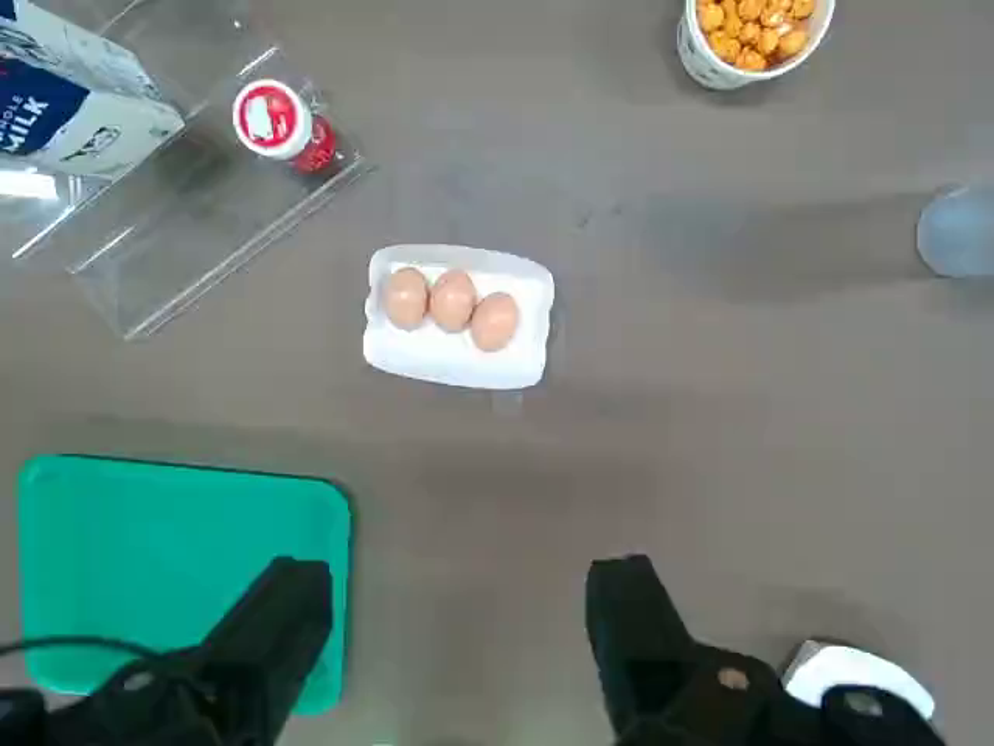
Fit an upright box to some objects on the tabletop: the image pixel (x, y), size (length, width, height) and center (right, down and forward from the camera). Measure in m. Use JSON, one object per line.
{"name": "white plastic object", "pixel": [427, 353], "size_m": [0.173, 0.128, 0.027], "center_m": [-0.036, -0.054, 0.573]}

